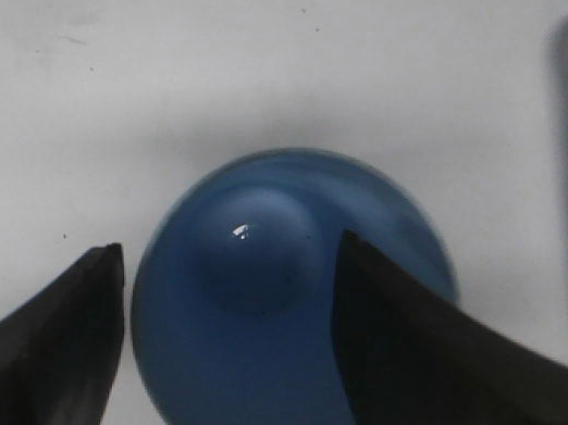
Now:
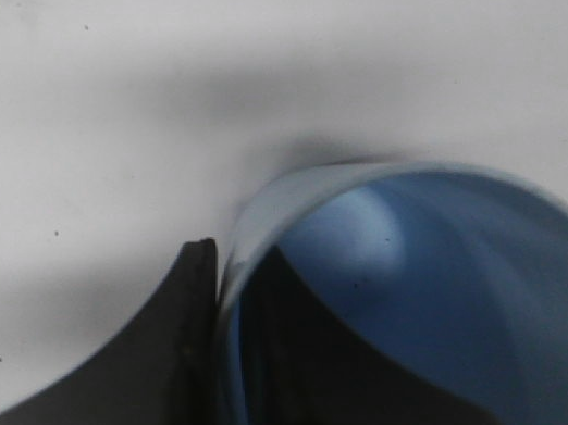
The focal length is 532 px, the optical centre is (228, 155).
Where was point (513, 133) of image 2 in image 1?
[437, 151]
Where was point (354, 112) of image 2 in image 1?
[308, 135]
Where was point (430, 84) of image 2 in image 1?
[369, 112]
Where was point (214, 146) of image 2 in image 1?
[195, 163]
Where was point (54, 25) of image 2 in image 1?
[65, 68]
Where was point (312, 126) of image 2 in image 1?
[274, 147]
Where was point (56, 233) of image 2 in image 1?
[64, 236]
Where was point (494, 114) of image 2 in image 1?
[422, 136]
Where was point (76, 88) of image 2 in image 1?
[82, 117]
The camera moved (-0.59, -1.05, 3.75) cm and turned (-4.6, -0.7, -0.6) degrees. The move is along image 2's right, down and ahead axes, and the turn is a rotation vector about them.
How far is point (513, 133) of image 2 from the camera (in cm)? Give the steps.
Match in image 1: (437, 151)
Lens distortion: small
With the camera's turn undone = (437, 151) rotated by (4.6, 0.7, 0.6) degrees = (446, 110)
Shift in x = 446 - 513 = -67 px
Pixels from centre = 446 - 228 = 218 px
Depth = (focal length * move right - pixels from centre * move ahead) / shift = (532 * (-0.59) - 218 * 3.75) / (-67) = (-313.88 - 817.5) / (-67) = -1131.38 / (-67) = 16.9 cm
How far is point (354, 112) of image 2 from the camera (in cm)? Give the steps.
Match in image 1: (308, 135)
Lens distortion: small
With the camera's turn undone = (308, 135) rotated by (4.6, 0.7, 0.6) degrees = (316, 93)
Shift in x = 316 - 354 = -38 px
Pixels from centre = 316 - 228 = 88 px
Depth = (focal length * move right - pixels from centre * move ahead) / shift = (532 * (-0.59) - 88 * 3.75) / (-38) = (-313.88 - 330) / (-38) = -643.88 / (-38) = 16.9 cm
